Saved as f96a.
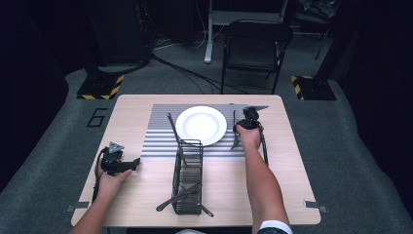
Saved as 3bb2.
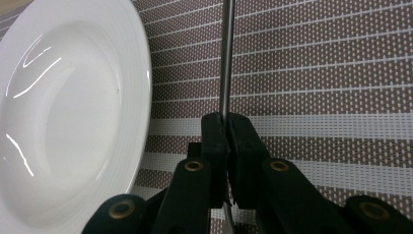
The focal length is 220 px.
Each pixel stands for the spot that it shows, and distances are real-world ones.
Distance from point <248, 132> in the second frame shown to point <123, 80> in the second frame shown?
8.7 centimetres.

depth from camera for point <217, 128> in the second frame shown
8.7 centimetres.

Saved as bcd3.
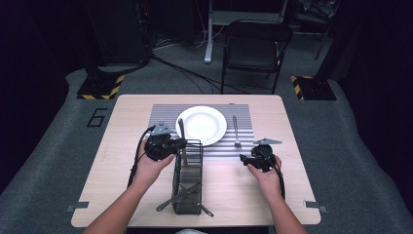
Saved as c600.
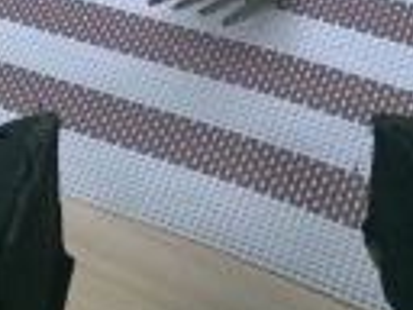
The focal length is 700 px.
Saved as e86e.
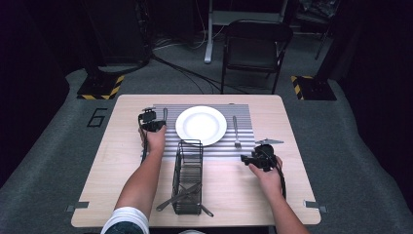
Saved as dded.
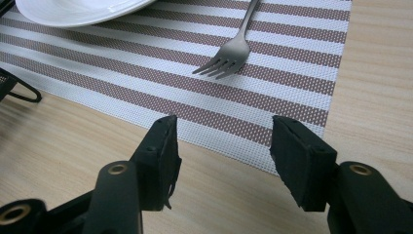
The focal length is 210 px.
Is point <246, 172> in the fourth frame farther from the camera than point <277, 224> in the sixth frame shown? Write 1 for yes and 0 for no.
1

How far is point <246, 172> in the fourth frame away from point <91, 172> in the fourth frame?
3.4 centimetres.

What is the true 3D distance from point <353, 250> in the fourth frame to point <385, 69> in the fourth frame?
4.3 centimetres.

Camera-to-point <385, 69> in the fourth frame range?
15.8 centimetres.

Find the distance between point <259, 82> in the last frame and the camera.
14.9 centimetres.

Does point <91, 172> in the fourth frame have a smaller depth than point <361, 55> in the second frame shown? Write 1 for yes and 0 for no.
0

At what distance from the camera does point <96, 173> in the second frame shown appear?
15.5 centimetres.

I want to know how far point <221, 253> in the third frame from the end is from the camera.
14.4 centimetres.

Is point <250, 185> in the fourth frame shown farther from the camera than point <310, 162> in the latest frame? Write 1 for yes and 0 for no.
1

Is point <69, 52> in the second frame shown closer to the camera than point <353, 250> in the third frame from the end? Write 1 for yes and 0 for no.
0

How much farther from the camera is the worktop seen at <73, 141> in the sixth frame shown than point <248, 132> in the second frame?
7.5 centimetres.

